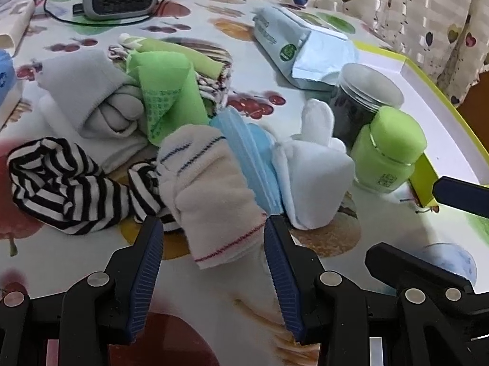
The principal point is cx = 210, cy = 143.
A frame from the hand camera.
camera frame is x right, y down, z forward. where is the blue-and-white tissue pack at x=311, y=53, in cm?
[10.5, -10.0, 28.6]

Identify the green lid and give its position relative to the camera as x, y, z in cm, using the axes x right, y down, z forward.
[14.1, -1.0, 19.0]

